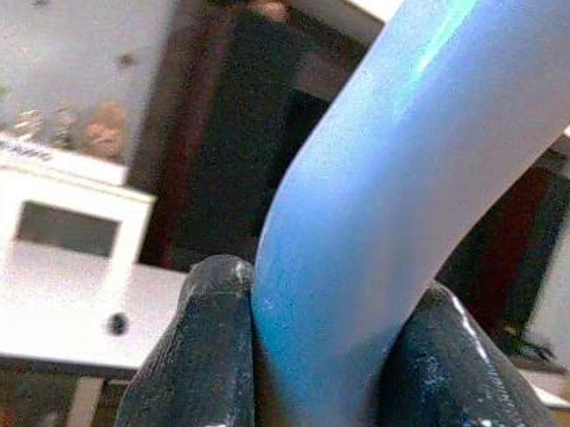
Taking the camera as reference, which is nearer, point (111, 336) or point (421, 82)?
point (421, 82)

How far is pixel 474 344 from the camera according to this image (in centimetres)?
6.6

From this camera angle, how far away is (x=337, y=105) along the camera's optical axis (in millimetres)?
69

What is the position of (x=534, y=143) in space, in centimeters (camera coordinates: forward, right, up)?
(6.7, 3.0, 0.8)

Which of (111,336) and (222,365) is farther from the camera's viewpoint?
(111,336)

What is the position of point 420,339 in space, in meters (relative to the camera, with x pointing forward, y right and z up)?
(0.068, 0.017, -0.016)

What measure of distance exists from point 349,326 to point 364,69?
3.1cm

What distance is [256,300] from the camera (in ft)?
0.236

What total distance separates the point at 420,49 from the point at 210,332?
0.041 meters

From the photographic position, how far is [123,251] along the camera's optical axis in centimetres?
114.6

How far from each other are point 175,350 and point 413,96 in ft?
0.131

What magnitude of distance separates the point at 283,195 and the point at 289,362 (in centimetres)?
2.1

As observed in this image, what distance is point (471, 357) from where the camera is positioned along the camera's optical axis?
2.51 inches

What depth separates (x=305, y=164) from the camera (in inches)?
2.67

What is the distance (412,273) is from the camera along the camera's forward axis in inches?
2.64

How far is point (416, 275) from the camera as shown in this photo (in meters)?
0.067

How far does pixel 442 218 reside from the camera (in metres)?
0.066

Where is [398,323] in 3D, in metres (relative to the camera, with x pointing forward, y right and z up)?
(0.070, 0.014, -0.014)

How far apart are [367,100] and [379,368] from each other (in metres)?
0.035
